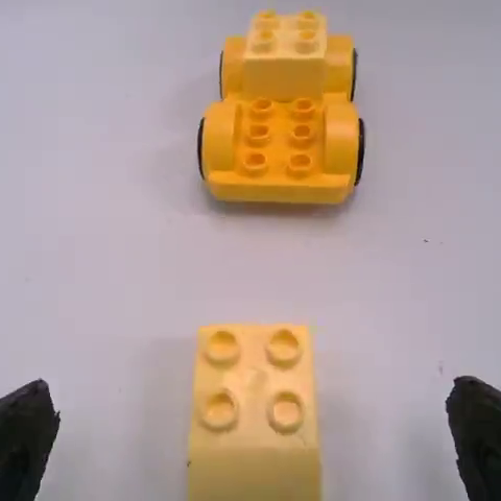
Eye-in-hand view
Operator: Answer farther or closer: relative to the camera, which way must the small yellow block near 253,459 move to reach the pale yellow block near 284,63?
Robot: farther
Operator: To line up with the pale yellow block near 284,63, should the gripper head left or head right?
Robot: right
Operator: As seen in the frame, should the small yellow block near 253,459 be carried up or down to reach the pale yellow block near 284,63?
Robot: up
